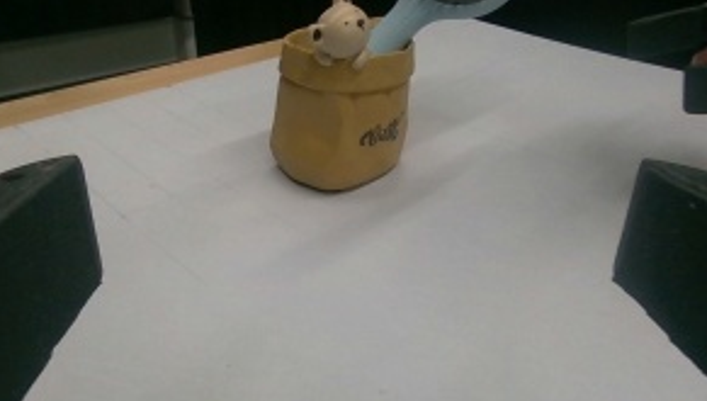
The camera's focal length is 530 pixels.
### Calculate the distance from the surface at (57,370) to the surface at (44,149). [centimeters] Spell it out.
Nineteen centimetres.

### How far is the surface at (285,125) from where the picture was taken, in centimeters? Spell it out.
Thirty centimetres.

### Is the surface at (1,15) at less than 300 centimetres from the camera? (Y/N)
Y.

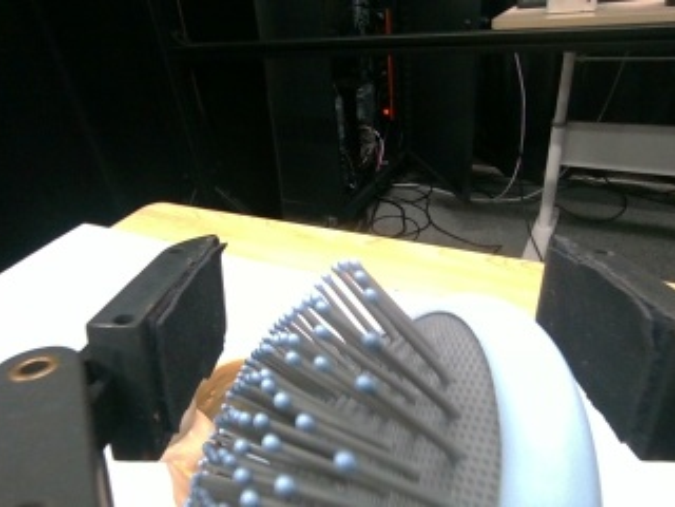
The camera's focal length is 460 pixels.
### Calculate the distance from the surface at (503,157) to the surface at (564,205). [centimeters] Spell it out.
Thirty-eight centimetres.

### How far is the surface at (182,383) from where the picture was taken, in centimeters? Spell it out.
Eight centimetres.

### Is the surface at (602,218) at less than 200 centimetres from the camera? (Y/N)
Y.

